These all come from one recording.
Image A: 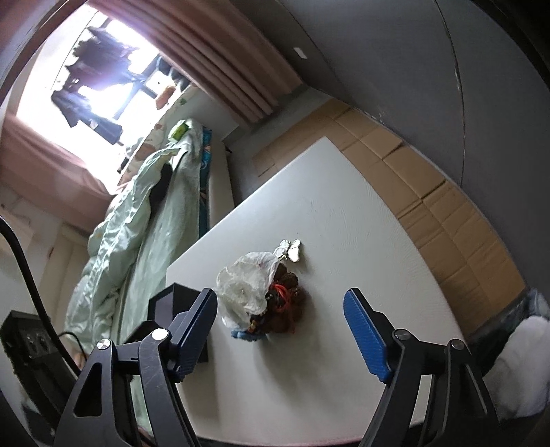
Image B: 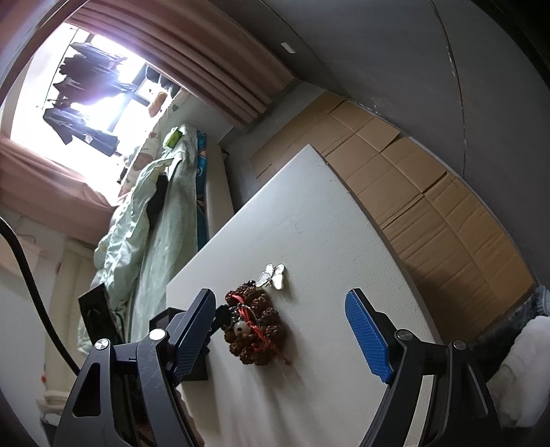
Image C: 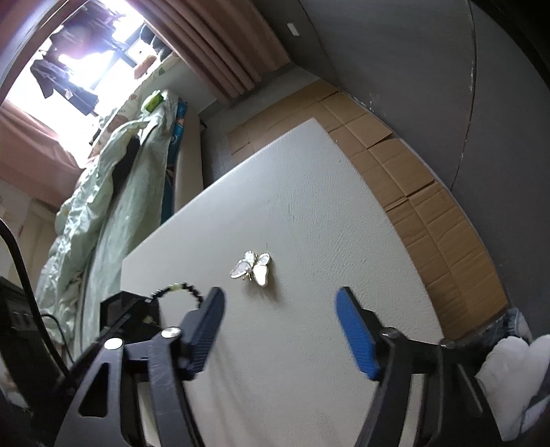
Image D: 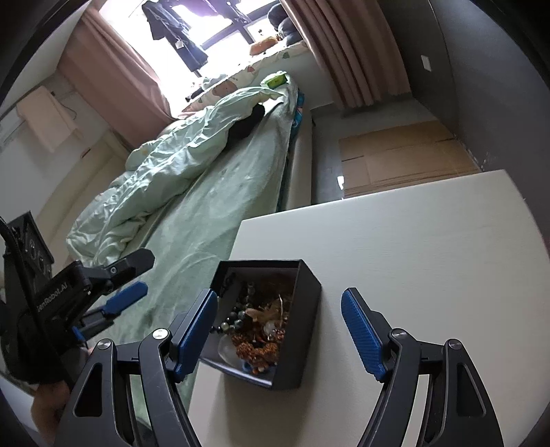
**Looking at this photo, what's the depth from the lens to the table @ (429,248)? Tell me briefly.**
That's 7.0 inches.

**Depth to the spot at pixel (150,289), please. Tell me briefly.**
The spot at pixel (150,289) sits about 15.2 inches away.

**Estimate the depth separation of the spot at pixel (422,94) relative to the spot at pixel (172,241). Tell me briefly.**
Something like 16.9 inches.

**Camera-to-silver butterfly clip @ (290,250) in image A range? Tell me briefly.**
It's roughly 9.6 inches from the lens.

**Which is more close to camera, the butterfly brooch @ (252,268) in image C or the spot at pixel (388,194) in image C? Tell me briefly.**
That's the butterfly brooch @ (252,268) in image C.

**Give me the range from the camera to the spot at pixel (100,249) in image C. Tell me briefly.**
About 19.0 inches.

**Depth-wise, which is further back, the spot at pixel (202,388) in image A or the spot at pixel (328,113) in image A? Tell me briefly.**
I think the spot at pixel (328,113) in image A.

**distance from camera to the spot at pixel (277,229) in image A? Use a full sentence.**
The camera is 10.9 inches from the spot at pixel (277,229) in image A.

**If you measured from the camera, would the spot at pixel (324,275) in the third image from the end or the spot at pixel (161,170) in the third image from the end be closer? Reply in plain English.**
the spot at pixel (324,275) in the third image from the end

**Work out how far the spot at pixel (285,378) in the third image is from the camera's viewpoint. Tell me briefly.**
About 5.5 inches.

